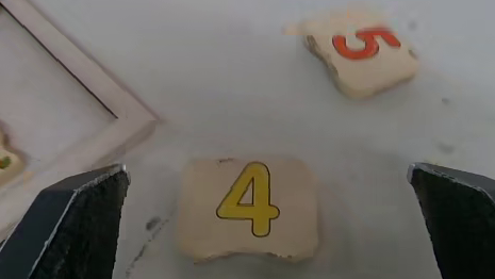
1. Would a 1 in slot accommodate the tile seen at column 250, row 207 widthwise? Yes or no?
no
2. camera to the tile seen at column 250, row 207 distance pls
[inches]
4.3 in
